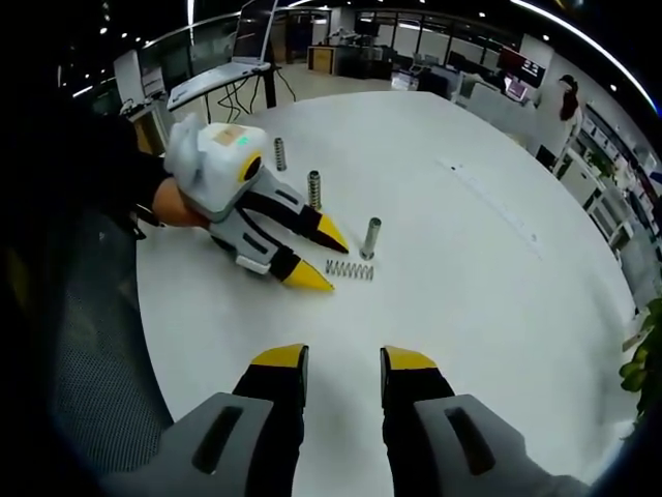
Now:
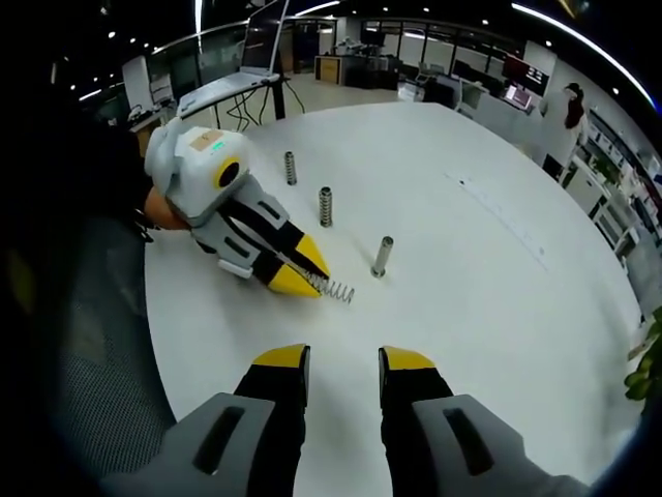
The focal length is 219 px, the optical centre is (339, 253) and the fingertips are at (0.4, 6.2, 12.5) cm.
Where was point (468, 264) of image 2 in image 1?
[459, 249]
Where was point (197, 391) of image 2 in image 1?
[192, 386]
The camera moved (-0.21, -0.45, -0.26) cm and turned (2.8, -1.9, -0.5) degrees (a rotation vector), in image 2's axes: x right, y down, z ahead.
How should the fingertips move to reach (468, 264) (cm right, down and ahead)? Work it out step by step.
In image 1: (459, 249)
Lens distortion: too large to triangulate
Depth by eye ≈ 26.6 cm
Right of the camera ≈ 17.7 cm
Down from the camera ≈ 1.6 cm
Offset = (right, down, depth) − fingertips = (17.7, 1.6, 26.6) − (0.4, 6.2, 12.5) = (17.3, -4.6, 14.1) cm
Would closing now pinch that exact spot? no
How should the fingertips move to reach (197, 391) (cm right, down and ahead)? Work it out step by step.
In image 1: (192, 386)
Lens distortion: too large to triangulate
Depth by eye ≈ 15.9 cm
Right of the camera ≈ -15.0 cm
Down from the camera ≈ 14.6 cm
Offset = (right, down, depth) − fingertips = (-15.0, 14.6, 15.9) − (0.4, 6.2, 12.5) = (-15.4, 8.4, 3.4) cm
Would closing now pinch that exact spot? no
